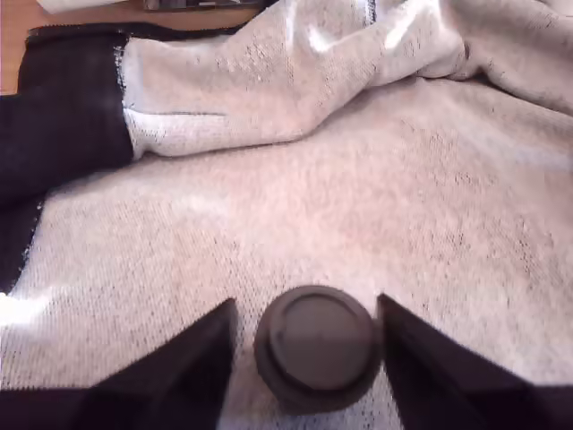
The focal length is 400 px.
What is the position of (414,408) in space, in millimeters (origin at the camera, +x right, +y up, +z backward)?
(31, -48, -100)

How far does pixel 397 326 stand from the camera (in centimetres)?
10.8

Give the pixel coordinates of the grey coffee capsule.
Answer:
(315, 347)

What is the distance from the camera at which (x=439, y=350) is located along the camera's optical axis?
0.09 m

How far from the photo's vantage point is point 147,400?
7.5cm

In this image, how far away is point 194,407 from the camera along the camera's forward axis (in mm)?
96

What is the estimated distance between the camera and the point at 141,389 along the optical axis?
80 millimetres

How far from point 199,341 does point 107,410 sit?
3.8cm

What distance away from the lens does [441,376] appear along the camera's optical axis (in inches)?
3.31

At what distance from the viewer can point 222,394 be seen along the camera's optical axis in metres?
0.12

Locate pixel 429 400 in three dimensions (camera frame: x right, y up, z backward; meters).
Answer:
(0.031, -0.042, -0.092)

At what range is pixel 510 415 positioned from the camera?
62 millimetres
